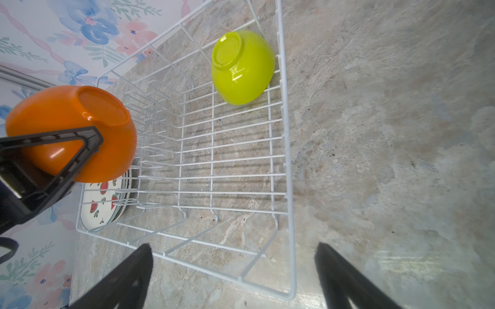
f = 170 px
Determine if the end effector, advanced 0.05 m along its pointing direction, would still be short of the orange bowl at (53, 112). yes
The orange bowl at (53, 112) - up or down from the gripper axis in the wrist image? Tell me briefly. Looks like up.
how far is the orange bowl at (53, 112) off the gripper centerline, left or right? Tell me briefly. Maybe 0.168 m left.
